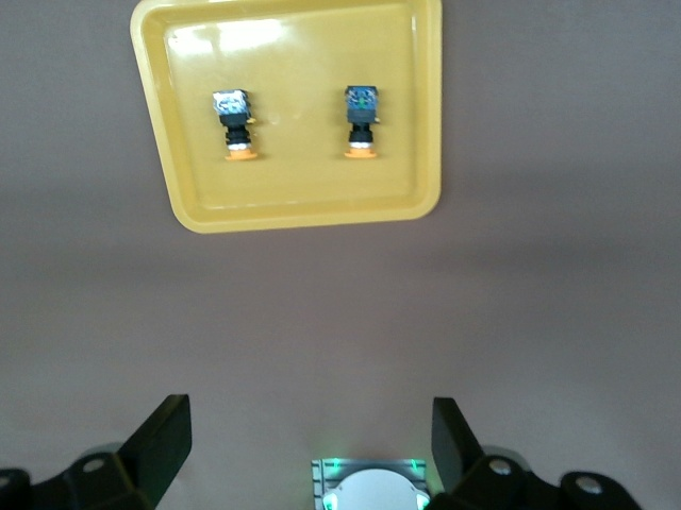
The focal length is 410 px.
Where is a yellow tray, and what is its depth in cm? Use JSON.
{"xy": [160, 117], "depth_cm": 47.4}
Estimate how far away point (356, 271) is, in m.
0.568
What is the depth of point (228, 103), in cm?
46.6
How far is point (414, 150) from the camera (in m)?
0.507
